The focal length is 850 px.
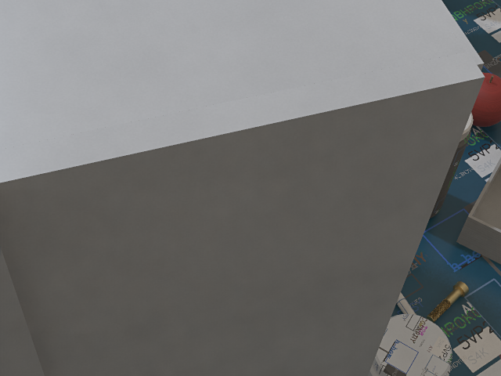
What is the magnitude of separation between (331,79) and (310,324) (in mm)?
175

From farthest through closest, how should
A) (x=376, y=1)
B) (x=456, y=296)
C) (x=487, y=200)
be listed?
(x=487, y=200)
(x=456, y=296)
(x=376, y=1)

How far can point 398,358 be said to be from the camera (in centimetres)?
73.6

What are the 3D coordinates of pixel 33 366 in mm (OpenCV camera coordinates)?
(-96, 79, 374)

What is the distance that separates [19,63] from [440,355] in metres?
0.529

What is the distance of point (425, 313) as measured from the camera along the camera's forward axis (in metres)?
0.897

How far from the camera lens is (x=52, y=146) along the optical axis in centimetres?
29.2

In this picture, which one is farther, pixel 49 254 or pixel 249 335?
pixel 249 335

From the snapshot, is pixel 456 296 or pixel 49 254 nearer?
pixel 49 254

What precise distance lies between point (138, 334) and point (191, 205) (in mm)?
97

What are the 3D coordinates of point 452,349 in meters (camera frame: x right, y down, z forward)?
(0.209, 0.167, 0.873)

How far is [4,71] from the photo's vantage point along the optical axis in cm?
31.2

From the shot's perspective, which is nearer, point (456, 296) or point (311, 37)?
point (311, 37)

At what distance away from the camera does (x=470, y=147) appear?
3.403 ft

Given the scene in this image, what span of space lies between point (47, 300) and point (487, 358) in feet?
2.060

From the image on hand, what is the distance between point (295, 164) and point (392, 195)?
63 mm

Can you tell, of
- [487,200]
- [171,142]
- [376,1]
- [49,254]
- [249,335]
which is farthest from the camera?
[487,200]

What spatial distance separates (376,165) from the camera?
0.348m

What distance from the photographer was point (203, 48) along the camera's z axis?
325 mm

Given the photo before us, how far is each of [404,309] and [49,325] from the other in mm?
583

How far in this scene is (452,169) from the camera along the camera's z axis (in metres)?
0.896

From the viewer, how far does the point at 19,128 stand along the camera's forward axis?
0.973ft

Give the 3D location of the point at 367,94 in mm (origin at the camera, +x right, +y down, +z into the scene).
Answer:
(43, -35, 314)
